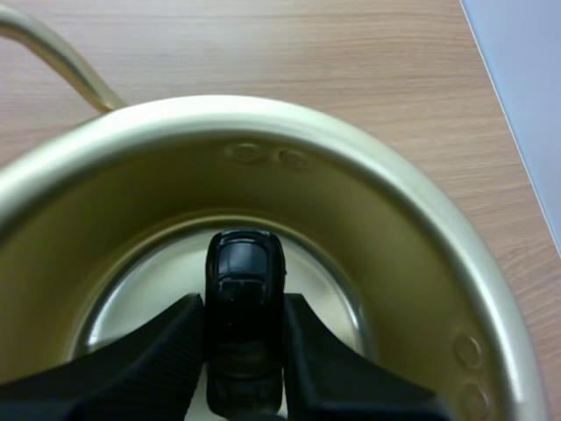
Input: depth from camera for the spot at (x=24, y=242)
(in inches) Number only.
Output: 3.3
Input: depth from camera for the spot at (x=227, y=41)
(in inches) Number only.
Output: 7.3
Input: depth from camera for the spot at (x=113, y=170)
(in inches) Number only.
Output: 3.5
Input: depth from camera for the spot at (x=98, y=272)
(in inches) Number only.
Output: 5.0
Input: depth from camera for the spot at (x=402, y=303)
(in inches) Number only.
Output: 4.8
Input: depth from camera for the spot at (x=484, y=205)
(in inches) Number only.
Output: 7.4
